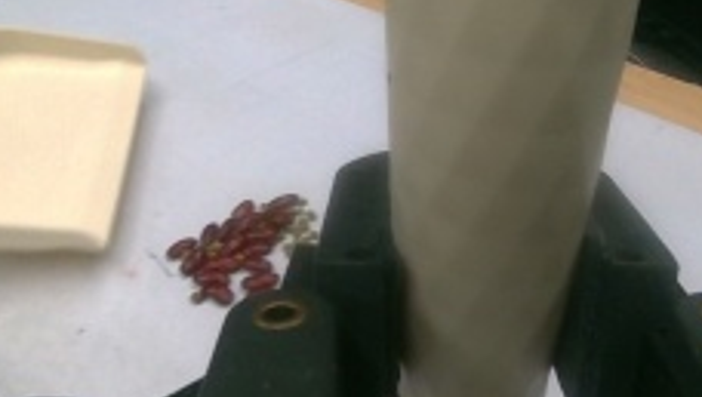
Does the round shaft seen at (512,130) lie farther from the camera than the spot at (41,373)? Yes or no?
No
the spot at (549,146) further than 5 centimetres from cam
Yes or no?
Yes
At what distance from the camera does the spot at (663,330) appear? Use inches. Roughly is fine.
3 inches
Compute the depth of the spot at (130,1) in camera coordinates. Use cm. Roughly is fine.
57 centimetres
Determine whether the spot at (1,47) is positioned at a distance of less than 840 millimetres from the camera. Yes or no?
Yes
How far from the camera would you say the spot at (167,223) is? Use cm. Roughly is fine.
35 centimetres
